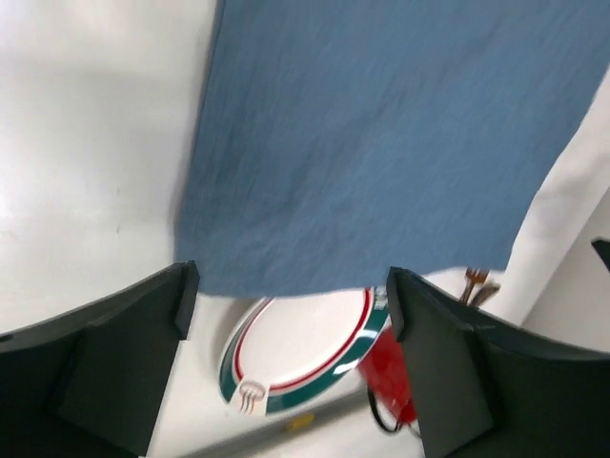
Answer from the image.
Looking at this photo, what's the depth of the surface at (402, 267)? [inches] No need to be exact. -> 16 in.
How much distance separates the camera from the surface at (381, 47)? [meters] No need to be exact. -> 0.27 m.
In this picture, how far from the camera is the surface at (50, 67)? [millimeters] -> 179 mm.
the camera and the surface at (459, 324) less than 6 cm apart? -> No.
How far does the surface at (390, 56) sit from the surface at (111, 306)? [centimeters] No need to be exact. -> 26 cm.
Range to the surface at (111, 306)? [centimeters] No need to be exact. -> 10 cm.
